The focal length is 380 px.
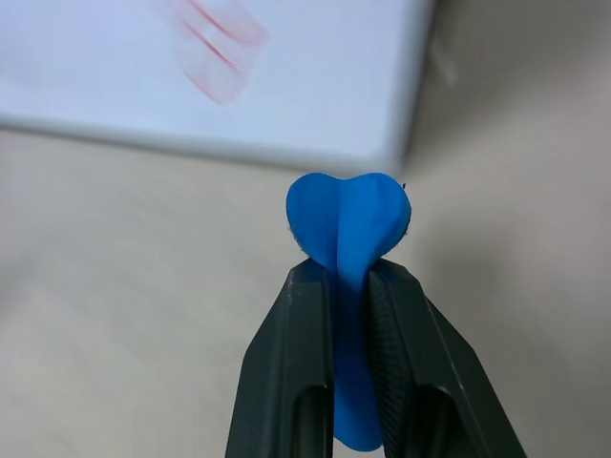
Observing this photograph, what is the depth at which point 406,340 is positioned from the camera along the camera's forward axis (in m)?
0.07

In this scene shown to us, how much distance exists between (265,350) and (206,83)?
0.467 feet

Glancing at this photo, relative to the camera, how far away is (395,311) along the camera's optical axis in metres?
0.07

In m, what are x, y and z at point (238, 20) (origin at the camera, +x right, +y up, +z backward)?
(-0.025, 0.082, -0.147)

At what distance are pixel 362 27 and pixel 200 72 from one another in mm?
75

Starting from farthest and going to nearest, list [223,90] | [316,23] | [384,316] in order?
[223,90] > [316,23] > [384,316]

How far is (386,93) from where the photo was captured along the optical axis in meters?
0.15

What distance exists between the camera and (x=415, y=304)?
2.80 inches

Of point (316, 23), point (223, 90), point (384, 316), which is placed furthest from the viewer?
point (223, 90)

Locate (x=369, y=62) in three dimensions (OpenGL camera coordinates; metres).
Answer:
(0.027, 0.065, -0.146)

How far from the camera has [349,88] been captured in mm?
156

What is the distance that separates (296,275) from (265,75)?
4.43 inches

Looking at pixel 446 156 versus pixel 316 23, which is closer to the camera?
pixel 316 23

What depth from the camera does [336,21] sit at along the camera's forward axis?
138 mm

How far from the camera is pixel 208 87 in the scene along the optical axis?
0.17 meters

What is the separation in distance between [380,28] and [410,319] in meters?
0.11

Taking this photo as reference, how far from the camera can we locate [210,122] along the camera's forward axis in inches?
7.40

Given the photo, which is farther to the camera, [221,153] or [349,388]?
[221,153]

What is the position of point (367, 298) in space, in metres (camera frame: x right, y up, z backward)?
(0.015, -0.016, -0.085)

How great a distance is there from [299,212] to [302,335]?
35 mm

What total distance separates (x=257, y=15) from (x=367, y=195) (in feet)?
0.32

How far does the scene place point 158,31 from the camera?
0.16m
